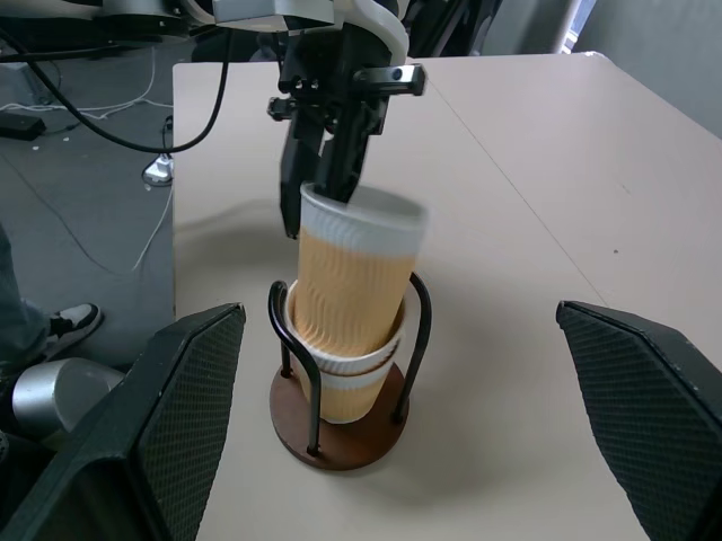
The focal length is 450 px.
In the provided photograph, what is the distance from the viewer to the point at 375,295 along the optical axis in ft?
0.746

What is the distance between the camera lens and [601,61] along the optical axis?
31.99 inches

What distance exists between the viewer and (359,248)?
0.684ft

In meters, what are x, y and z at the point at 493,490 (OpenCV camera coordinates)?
(0.093, 0.147, 0.300)

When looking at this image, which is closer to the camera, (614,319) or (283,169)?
(614,319)

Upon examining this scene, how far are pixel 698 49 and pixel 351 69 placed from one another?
1084 mm

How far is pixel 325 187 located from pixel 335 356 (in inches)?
3.62

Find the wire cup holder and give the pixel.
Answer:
(339, 437)

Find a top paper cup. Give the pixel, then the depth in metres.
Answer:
[351, 277], 0.218 metres

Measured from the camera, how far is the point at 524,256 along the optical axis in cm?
45.6

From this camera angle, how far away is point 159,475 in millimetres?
61

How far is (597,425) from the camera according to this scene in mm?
88

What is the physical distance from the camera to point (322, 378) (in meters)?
0.261

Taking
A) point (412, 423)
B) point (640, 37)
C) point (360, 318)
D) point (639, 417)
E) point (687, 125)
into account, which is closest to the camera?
point (639, 417)

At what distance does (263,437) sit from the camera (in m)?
0.313

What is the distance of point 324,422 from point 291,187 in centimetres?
17.0

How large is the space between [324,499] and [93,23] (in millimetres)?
348

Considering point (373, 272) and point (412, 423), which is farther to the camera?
point (412, 423)

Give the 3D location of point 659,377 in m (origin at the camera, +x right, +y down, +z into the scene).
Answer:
(0.048, 0.016, 0.070)
